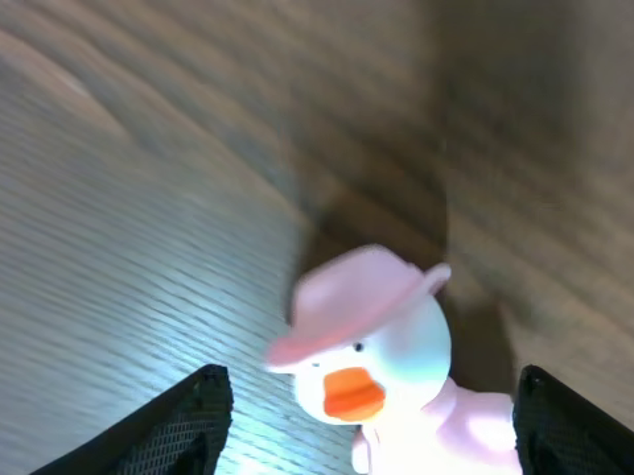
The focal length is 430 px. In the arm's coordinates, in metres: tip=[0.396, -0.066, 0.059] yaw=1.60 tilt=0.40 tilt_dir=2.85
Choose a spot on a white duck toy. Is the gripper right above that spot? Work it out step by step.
White duck toy: pixel (363, 350)
Where the gripper would land: (353, 358)
Error right in the picture ≈ 0.003 m
Error up in the picture ≈ 0.002 m
Picture right, in the arm's axes = (cos(yaw), sin(yaw)) = (cos(1.60), sin(1.60)) = (-0.029, 1.000)
Picture up, in the arm's axes = (-sin(yaw), cos(yaw)) = (-1.000, -0.029)
Move = error right × picture right + error up × picture up = 0.003 × (-0.029, 1.000) + 0.002 × (-1.000, -0.029) = (-0.002, 0.003) m
Target = tip + move = (0.396, -0.066) + (-0.002, 0.003) = (0.394, -0.063) m
Length of the move = √((-0.002)² + 0.003²) = 0.004 m
Lined up (within 0.02 m)? 0.004 < 0.02, so yes
